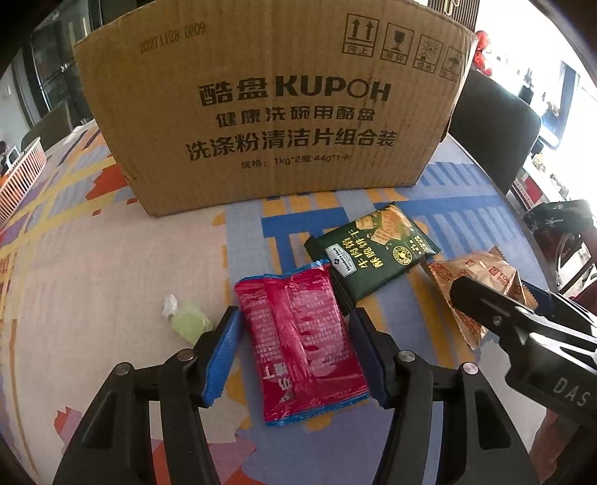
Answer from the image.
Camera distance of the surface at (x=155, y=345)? 10.9 centimeters
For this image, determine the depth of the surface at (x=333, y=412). 9.6 centimeters
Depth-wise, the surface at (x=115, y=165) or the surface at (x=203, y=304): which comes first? The surface at (x=203, y=304)
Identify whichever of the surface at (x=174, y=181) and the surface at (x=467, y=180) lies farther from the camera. The surface at (x=467, y=180)
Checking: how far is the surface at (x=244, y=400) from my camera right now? 9.8 centimeters
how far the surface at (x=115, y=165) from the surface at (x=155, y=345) 23.5 centimeters
